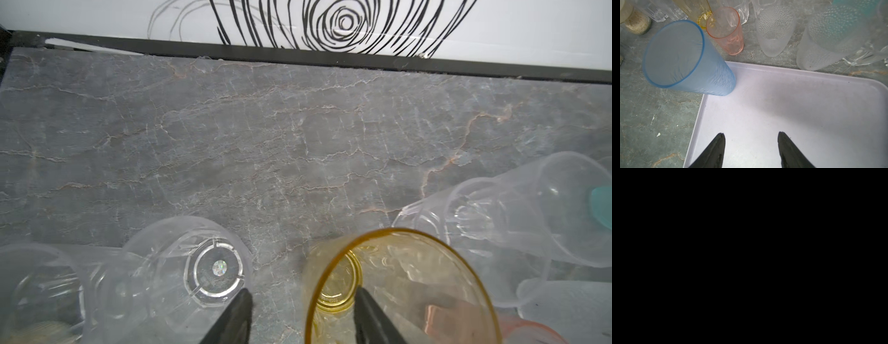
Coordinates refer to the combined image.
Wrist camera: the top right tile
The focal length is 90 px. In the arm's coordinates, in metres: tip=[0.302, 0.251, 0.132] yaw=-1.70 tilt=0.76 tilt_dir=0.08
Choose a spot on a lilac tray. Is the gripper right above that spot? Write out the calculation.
Lilac tray: pixel (793, 101)
Where the gripper would land: (760, 122)
Offset right in the image ≈ 0.075 m
Offset up in the image ≈ 0.042 m
Image right, in the arm's axes = (cos(yaw), sin(yaw)) = (cos(-1.70), sin(-1.70)) = (-0.129, -0.992)
Image up, in the arm's axes = (-sin(yaw), cos(yaw)) = (0.992, -0.129)
Move = offset right × image right + offset up × image up = 0.075 × (-0.129, -0.992) + 0.042 × (0.992, -0.129) = (0.032, -0.080) m
Goal = tip + move = (0.302, 0.251) + (0.032, -0.080) = (0.334, 0.171) m
Length of the move = √(0.032² + (-0.080)²) = 0.086 m
Lined up (within 0.02 m)? 0.086 ≥ 0.02, so no
